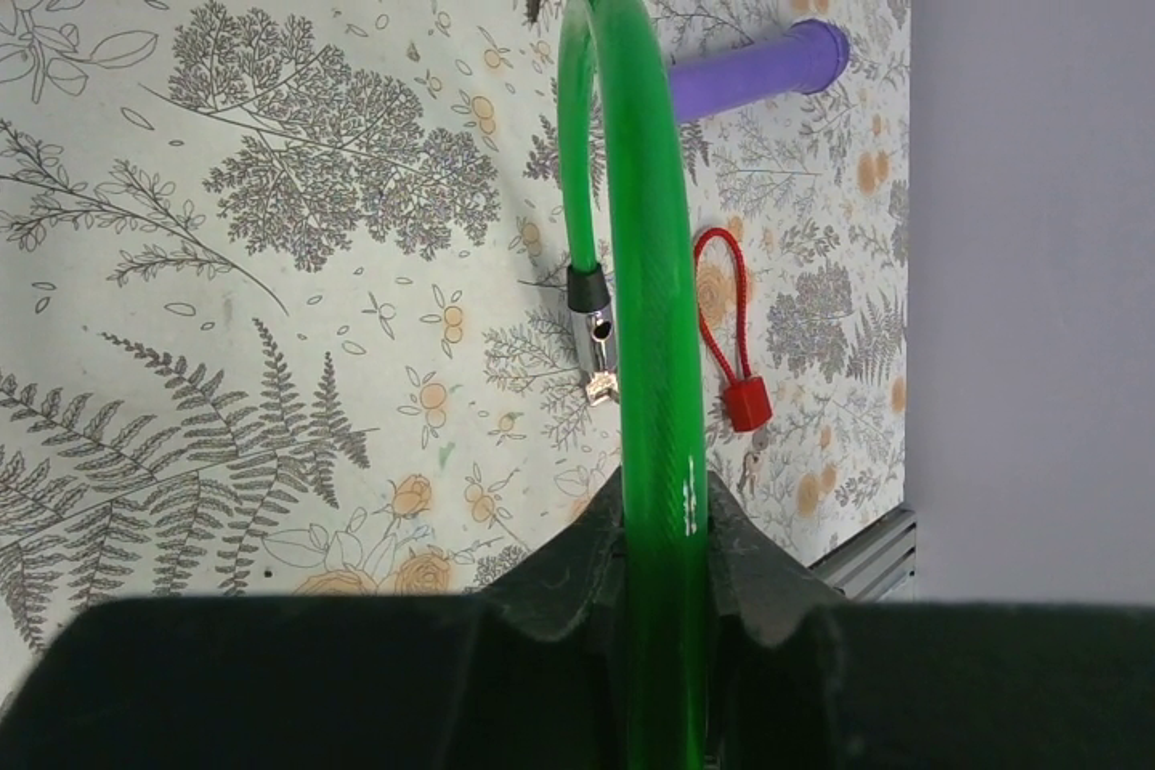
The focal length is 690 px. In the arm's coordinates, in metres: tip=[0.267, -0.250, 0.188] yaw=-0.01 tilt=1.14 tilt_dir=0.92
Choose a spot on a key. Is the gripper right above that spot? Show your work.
Key: pixel (746, 469)
Where the gripper would land: (293, 423)
Gap right in the image ≈ 0.319 m
Gap up in the image ≈ -0.060 m
Image right, in the arm's axes = (cos(yaw), sin(yaw)) = (cos(-0.01), sin(-0.01)) = (1.000, -0.010)
Image up, in the arm's axes = (-sin(yaw), cos(yaw)) = (0.010, 1.000)
Move = gap right × image right + gap up × image up = 0.319 × (1.000, -0.010) + (-0.060) × (0.010, 1.000) = (0.318, -0.063) m
Goal = tip + move = (0.267, -0.250) + (0.318, -0.063) = (0.585, -0.313) m
Distance to move = √(0.318² + (-0.063)²) = 0.324 m
Lined up (within 0.02 m)? 0.324 ≥ 0.02, so no
